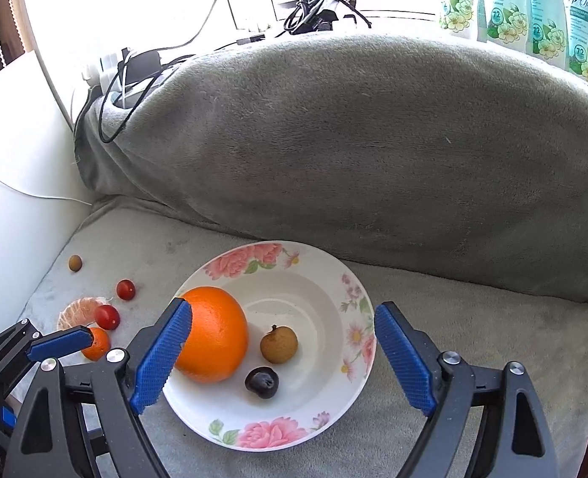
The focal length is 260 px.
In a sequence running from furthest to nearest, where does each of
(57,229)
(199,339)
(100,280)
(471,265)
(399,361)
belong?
(57,229), (100,280), (471,265), (199,339), (399,361)

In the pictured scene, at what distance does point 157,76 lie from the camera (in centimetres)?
17.8

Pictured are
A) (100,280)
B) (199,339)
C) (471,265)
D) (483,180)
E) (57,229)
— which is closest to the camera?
(483,180)

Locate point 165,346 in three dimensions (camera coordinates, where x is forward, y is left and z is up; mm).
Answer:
(82, 47, -40)

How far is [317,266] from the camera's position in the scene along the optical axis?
0.221 metres

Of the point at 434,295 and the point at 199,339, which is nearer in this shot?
the point at 199,339

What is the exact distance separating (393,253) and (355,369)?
11.2 cm

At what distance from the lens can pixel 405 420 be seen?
143 millimetres

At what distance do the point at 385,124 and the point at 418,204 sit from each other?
0.065 metres

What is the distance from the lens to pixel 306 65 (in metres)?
0.129

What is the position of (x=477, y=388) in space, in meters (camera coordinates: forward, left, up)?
(0.057, -0.058, -0.047)

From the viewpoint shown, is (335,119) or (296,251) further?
(296,251)

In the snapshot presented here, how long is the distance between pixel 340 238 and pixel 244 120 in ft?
0.440

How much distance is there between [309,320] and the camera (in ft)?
0.688

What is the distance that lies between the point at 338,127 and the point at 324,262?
111 millimetres

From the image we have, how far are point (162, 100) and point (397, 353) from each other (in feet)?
0.748

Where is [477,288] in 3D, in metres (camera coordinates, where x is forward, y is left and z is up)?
(0.196, -0.172, -0.047)

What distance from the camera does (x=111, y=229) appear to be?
1.208 ft

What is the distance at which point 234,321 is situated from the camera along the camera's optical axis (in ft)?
0.571

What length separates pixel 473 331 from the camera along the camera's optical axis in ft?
0.566

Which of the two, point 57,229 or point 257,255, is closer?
point 257,255

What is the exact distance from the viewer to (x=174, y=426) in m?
0.163

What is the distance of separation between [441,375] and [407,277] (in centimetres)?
16.9
